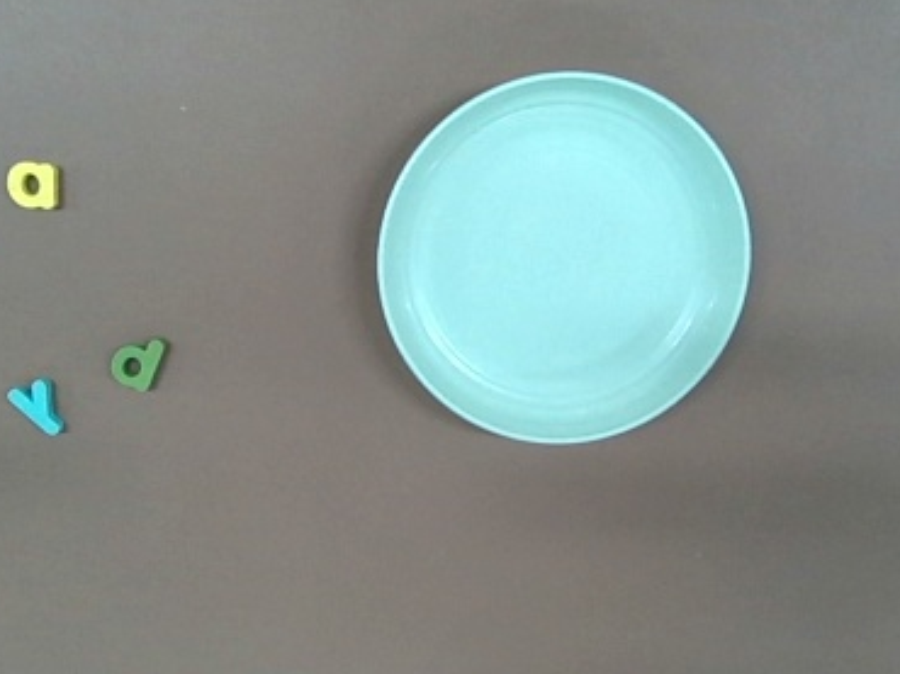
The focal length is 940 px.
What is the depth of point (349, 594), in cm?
57.9
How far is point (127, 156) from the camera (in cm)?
50.8
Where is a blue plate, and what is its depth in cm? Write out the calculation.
Location: (565, 237)
Endpoints: (378, 257), (750, 257)
Span in pixels = 750 - 378 = 372 px
True span ≈ 19.8 cm
Depth = focal length * true span / span in pixels = 940 * 19.8 / 372 = 50.0 cm
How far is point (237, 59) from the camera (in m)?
0.496
